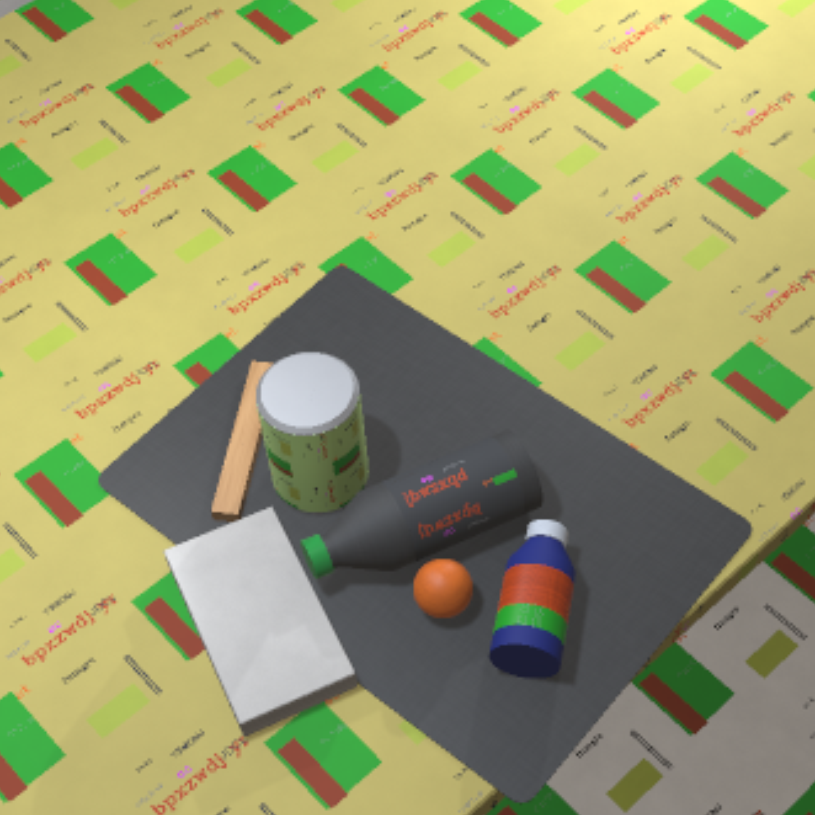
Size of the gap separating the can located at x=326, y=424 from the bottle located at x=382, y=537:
1.6cm
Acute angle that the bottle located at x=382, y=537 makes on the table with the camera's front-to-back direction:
68 degrees
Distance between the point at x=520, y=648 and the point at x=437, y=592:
7.5cm
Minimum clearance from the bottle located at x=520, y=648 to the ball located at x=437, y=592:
2.1cm
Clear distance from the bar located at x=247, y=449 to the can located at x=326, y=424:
1.5cm
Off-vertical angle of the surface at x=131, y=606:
90 degrees
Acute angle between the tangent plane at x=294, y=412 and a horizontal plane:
1 degree
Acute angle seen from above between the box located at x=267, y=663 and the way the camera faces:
21 degrees
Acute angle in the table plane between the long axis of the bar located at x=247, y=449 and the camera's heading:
13 degrees
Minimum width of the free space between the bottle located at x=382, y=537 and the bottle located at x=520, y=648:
1.2cm
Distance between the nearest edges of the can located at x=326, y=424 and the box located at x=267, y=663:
1.6cm
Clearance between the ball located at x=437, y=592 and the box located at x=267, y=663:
6.2cm
